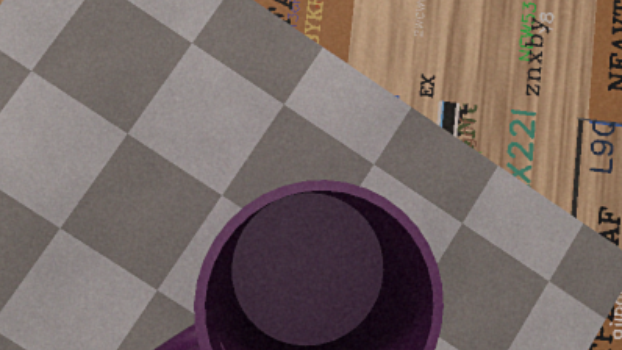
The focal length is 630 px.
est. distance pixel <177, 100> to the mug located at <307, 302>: 4.1 inches
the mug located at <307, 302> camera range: 10.8 inches
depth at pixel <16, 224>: 10.8 inches
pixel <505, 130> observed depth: 11.2 inches
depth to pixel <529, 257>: 11.1 inches
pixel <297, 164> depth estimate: 11.0 inches
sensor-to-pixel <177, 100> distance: 11.0 inches
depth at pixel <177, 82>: 11.0 inches
